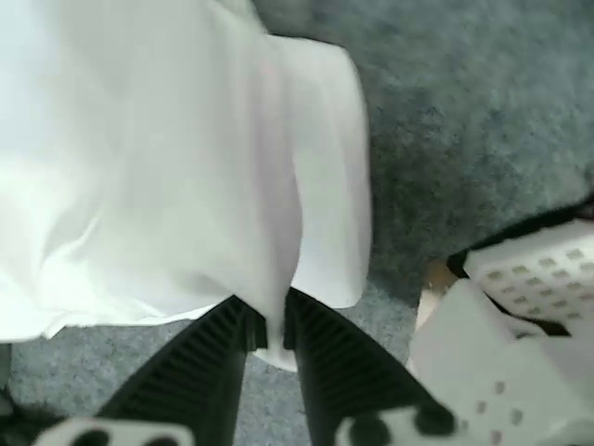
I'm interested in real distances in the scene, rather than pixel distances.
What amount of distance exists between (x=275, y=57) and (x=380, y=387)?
12.1cm

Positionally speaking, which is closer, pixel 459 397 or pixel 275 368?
pixel 459 397

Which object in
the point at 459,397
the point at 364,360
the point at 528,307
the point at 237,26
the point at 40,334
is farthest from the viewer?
the point at 40,334

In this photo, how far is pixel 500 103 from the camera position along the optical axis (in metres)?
0.17

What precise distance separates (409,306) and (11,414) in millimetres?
225

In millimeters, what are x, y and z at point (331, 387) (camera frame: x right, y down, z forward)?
(8, 36, 92)

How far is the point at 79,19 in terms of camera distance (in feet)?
0.51

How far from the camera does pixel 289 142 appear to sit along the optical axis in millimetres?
164

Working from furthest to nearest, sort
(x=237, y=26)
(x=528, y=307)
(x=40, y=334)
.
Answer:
(x=40, y=334)
(x=528, y=307)
(x=237, y=26)

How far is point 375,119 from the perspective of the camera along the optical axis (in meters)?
0.17

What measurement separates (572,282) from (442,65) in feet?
0.35

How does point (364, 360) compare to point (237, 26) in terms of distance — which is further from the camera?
point (237, 26)

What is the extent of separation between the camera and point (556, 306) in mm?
182

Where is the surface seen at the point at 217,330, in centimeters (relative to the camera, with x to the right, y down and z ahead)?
(-2.0, 2.8, 10.9)

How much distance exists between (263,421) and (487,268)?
14.6 cm

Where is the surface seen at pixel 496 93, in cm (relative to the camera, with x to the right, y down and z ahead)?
(8.0, -5.2, 16.8)

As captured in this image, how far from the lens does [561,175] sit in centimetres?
17.8

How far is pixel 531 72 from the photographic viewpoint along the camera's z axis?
16.4cm

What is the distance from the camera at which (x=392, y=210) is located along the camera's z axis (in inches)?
7.39

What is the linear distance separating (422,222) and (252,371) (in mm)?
117

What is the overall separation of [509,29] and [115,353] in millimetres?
236

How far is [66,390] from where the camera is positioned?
0.769 ft

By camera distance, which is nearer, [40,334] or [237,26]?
[237,26]
